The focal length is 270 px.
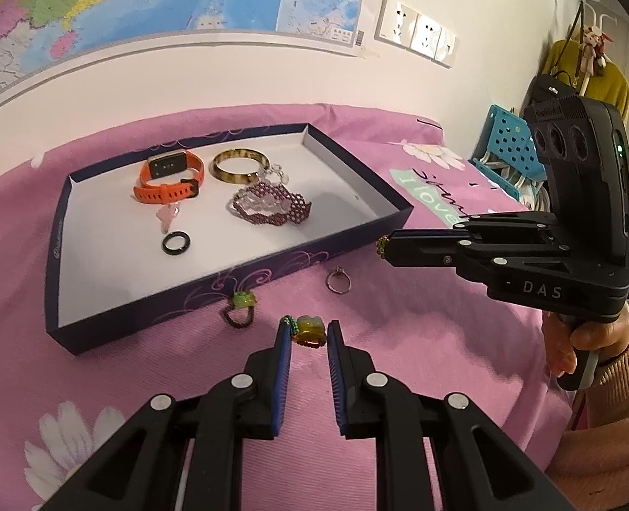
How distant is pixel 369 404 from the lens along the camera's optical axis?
0.070 metres

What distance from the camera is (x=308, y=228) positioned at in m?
0.228

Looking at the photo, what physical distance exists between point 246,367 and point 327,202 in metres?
0.199

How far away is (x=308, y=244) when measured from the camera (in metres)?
0.175

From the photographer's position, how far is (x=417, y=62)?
0.405 metres

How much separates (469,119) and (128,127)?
84.0 cm

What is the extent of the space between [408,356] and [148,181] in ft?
0.911

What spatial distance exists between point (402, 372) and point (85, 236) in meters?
0.267

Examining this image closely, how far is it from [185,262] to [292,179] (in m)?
0.146

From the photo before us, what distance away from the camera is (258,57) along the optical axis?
282 mm

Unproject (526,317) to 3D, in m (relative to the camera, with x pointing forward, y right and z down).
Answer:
(0.208, 0.220, 0.062)

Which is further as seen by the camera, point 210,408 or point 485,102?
point 485,102

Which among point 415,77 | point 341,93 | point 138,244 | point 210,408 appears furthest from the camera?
point 415,77

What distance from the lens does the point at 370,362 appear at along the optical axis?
0.089 metres

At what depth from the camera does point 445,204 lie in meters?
0.319

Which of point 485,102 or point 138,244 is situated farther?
point 485,102

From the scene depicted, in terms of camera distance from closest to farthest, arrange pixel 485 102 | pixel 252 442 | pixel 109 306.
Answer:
pixel 252 442 < pixel 109 306 < pixel 485 102

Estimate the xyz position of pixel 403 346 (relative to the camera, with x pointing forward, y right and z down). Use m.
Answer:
(0.168, 0.061, 0.062)

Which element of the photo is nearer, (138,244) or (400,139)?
(138,244)

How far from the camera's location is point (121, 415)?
0.098 metres

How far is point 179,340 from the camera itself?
0.459ft

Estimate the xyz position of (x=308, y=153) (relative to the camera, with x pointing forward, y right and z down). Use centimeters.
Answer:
(32.1, -0.7, -12.8)

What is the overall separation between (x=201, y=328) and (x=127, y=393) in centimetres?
6.3
